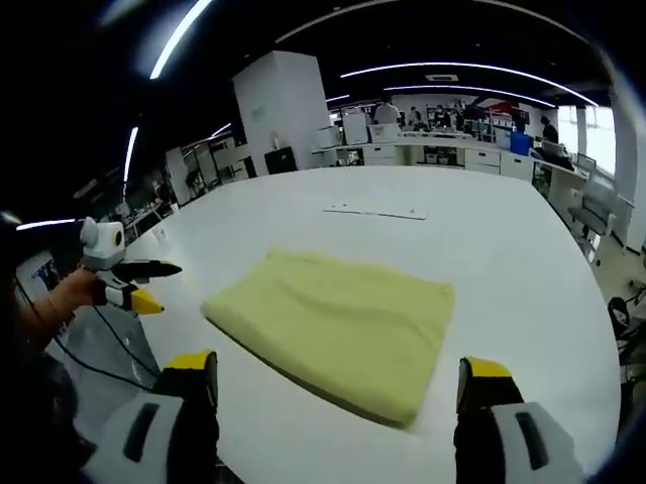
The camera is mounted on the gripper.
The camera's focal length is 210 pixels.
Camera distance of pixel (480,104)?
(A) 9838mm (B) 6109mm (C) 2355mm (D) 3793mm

(D)

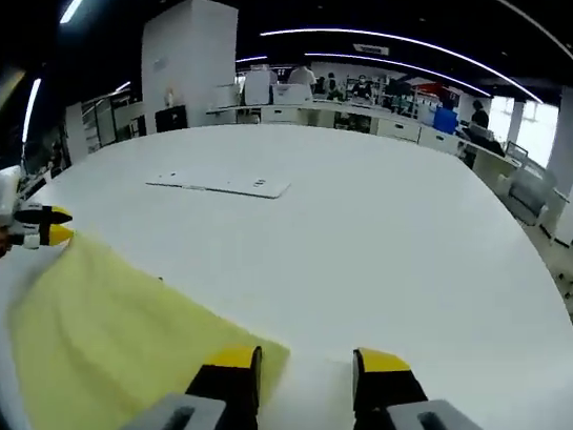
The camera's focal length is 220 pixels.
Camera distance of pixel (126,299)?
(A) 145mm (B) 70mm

(A)

